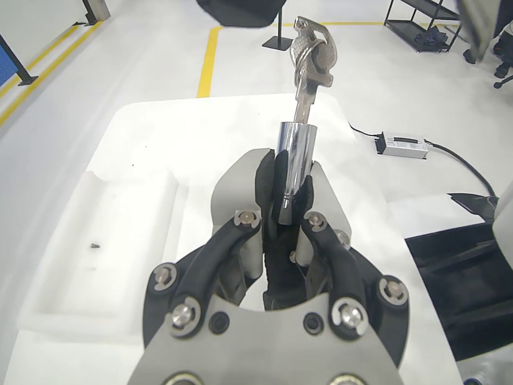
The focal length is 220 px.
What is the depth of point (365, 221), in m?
0.386
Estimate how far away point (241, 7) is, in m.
0.132
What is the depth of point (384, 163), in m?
1.280
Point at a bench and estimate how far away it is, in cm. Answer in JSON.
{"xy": [170, 128], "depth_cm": 53.3}
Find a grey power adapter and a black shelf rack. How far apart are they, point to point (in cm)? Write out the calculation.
Grey power adapter: at (405, 145), depth ≈ 128.2 cm
Black shelf rack: at (424, 3), depth ≈ 221.9 cm
Gap across the image ≈ 184.0 cm
Depth gap = 221.9 - 128.2 = 93.7 cm
Straight-line distance = sqrt(gap across the image^2 + depth gap^2) = sqrt(184.0^2 + 93.7^2) = 206.5 cm
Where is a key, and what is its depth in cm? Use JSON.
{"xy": [314, 55], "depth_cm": 10.5}
